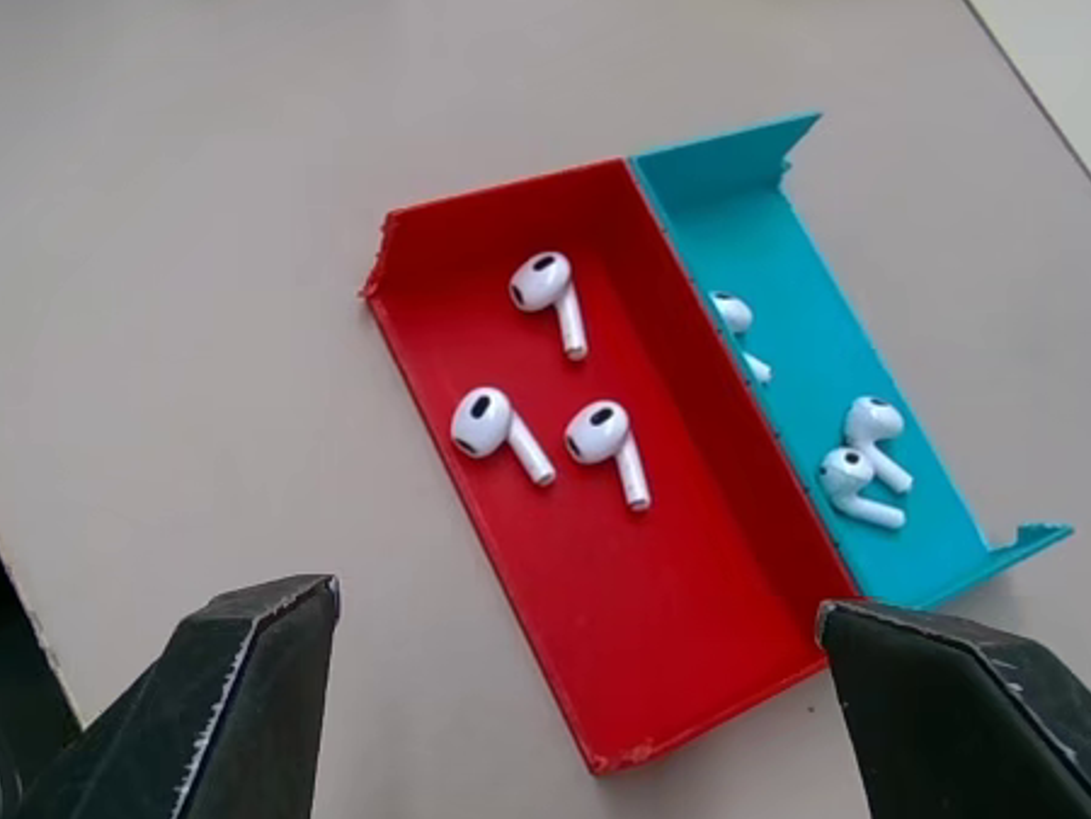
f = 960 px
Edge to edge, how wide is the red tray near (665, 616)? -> 8.1 centimetres
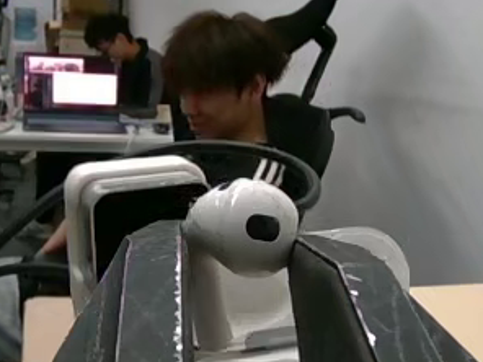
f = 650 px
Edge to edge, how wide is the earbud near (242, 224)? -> 1.7 centimetres
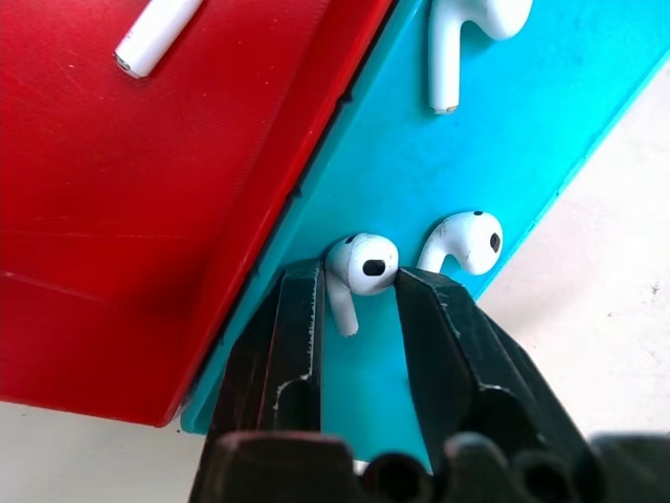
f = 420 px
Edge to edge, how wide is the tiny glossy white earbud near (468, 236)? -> 1.3 centimetres
